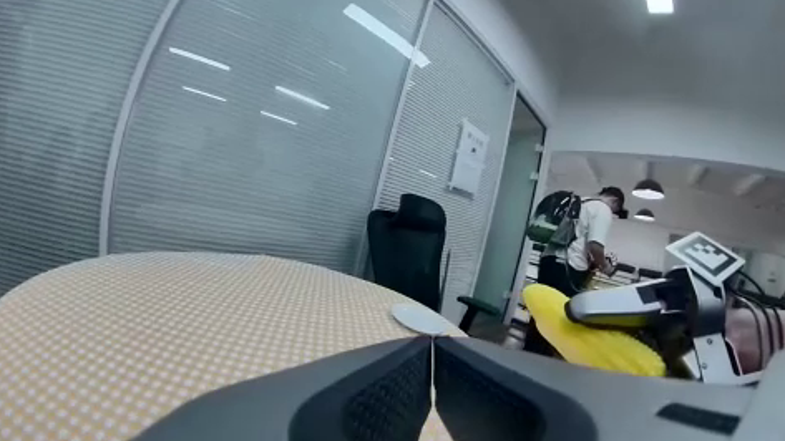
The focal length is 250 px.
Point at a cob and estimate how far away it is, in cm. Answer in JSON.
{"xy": [596, 332], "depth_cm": 17.0}
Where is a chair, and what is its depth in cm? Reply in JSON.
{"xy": [412, 241], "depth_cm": 127.8}
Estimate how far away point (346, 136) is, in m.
1.102
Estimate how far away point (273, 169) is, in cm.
90.6
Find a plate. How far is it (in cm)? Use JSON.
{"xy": [424, 320], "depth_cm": 62.4}
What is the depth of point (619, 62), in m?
2.170
